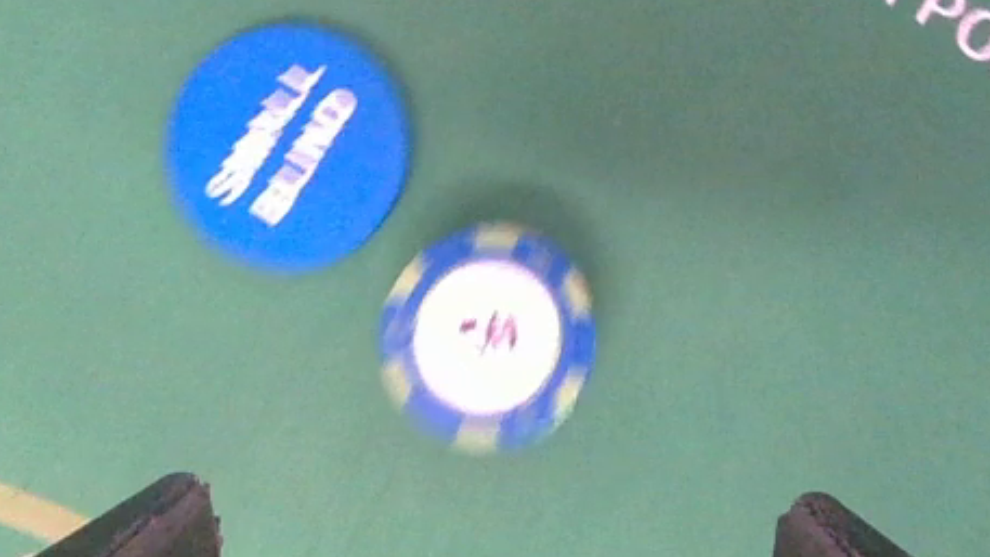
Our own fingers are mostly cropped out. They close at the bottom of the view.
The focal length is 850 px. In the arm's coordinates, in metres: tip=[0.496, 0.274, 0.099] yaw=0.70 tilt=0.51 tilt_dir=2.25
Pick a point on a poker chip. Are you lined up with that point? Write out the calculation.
Poker chip: pixel (488, 339)
Going straight down, the gripper lands at: (499, 436)
Offset right in the picture ≈ -0.002 m
Offset up in the picture ≈ 0.018 m
Picture right, in the arm's axes = (cos(yaw), sin(yaw)) = (cos(0.70), sin(0.70)) = (0.765, 0.644)
Picture up, in the arm's axes = (-sin(yaw), cos(yaw)) = (-0.644, 0.765)
Move = offset right × picture right + offset up × picture up = -0.002 × (0.765, 0.644) + 0.018 × (-0.644, 0.765) = (-0.013, 0.012) m
New position = tip + move = (0.496, 0.274) + (-0.013, 0.012) = (0.483, 0.286) m
Length of the move = √((-0.013)² + 0.012²) = 0.018 m
Lined up (within 0.02 m)? 0.018 < 0.02, so yes
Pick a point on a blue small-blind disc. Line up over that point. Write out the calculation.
Blue small-blind disc: pixel (287, 139)
Going straight down, the gripper lands at: (499, 436)
Offset right in the picture ≈ -0.042 m
Offset up in the picture ≈ 0.056 m
Picture right, in the arm's axes = (cos(yaw), sin(yaw)) = (cos(0.70), sin(0.70)) = (0.765, 0.644)
Picture up, in the arm's axes = (-sin(yaw), cos(yaw)) = (-0.644, 0.765)
Move = offset right × picture right + offset up × picture up = -0.042 × (0.765, 0.644) + 0.056 × (-0.644, 0.765) = (-0.068, 0.016) m
New position = tip + move = (0.496, 0.274) + (-0.068, 0.016) = (0.428, 0.290) m
Length of the move = √((-0.068)² + 0.016²) = 0.070 m
Lined up already (within 0.02 m)? 0.070 ≥ 0.02, so no
